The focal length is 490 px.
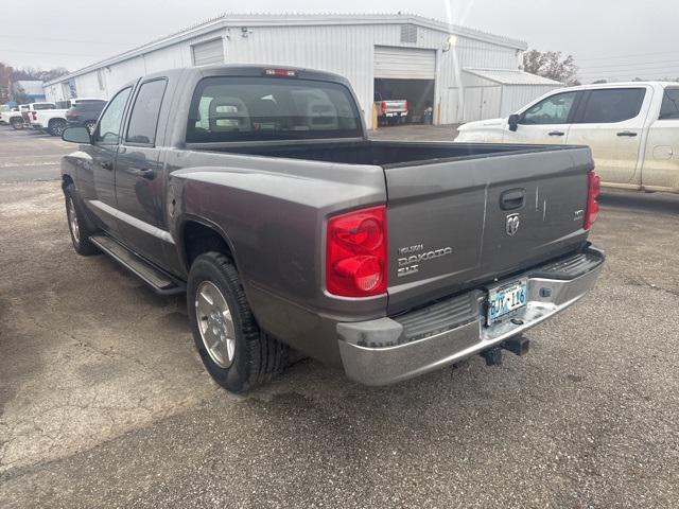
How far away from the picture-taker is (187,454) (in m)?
2.41

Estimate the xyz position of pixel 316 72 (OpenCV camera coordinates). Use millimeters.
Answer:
(-186, -1486, 3980)

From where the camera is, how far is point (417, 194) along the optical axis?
2.01m

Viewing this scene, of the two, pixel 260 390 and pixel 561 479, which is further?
pixel 260 390

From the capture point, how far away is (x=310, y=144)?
389 centimetres

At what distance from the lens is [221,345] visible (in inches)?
116

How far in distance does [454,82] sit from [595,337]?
91.2 ft

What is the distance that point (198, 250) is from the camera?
123 inches

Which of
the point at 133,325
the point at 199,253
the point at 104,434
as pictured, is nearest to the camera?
the point at 104,434

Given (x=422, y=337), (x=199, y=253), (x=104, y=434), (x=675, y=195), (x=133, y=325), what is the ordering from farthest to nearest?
(x=675, y=195), (x=133, y=325), (x=199, y=253), (x=104, y=434), (x=422, y=337)

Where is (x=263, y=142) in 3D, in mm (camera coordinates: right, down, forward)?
(-561, -828, 3605)

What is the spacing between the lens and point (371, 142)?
13.9 feet

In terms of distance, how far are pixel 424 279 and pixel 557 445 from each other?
1144mm

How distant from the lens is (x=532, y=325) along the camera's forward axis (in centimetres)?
254

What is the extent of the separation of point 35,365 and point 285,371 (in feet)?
5.57

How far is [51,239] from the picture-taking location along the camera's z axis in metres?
6.51

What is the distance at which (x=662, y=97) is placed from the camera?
6820 millimetres

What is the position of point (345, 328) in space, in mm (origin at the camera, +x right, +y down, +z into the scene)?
(24, 302, 1994)

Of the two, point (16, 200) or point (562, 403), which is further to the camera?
point (16, 200)

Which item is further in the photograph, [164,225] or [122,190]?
[122,190]

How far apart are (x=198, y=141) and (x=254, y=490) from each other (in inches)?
85.1

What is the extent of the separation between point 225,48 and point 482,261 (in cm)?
2146

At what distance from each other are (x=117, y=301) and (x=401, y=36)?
2459cm
